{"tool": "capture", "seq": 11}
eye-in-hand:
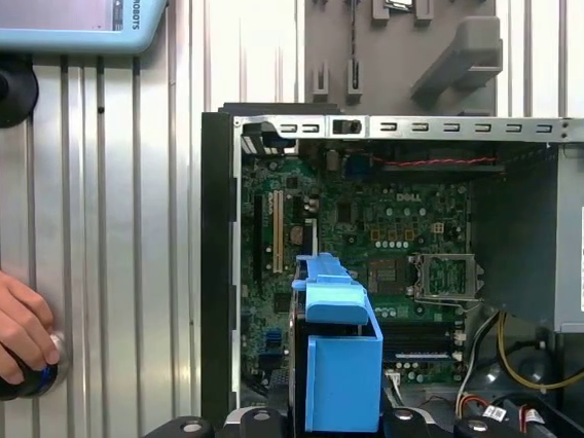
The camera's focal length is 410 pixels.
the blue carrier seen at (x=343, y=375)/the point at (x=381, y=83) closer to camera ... the blue carrier seen at (x=343, y=375)
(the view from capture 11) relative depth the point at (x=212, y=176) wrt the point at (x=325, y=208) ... -15.7 centimeters
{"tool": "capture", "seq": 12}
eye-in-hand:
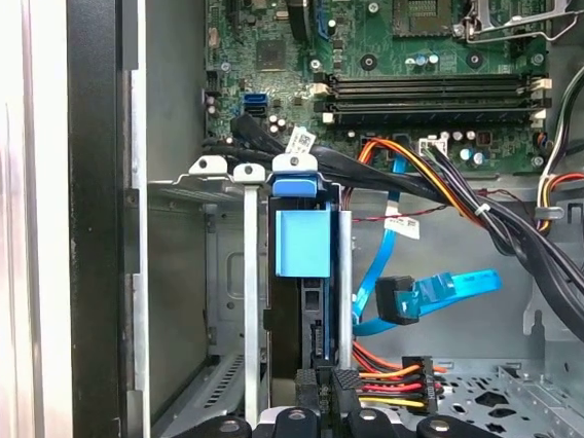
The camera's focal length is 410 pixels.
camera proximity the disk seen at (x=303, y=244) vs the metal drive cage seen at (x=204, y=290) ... the disk
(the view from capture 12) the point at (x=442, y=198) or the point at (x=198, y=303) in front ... the point at (x=442, y=198)
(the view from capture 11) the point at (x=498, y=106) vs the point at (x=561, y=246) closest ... the point at (x=561, y=246)
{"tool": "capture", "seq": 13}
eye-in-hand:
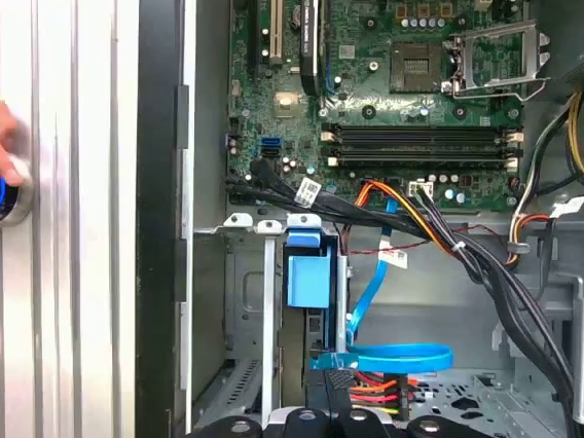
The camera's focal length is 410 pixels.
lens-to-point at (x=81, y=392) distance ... 38.8 centimeters
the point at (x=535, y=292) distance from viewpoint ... 27.4 centimeters
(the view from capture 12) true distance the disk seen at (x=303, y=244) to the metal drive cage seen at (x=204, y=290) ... 17.3 centimeters
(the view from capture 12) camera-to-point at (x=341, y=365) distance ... 16.6 centimeters
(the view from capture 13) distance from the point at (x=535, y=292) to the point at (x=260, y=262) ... 21.7 centimeters
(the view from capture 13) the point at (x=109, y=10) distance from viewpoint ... 39.0 centimeters
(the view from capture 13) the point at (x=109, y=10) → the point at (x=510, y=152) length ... 38.0 centimeters
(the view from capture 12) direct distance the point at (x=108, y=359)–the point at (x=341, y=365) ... 9.0 centimeters
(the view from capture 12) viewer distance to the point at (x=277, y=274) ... 15.8 centimeters
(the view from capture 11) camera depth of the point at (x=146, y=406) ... 45.6 centimeters
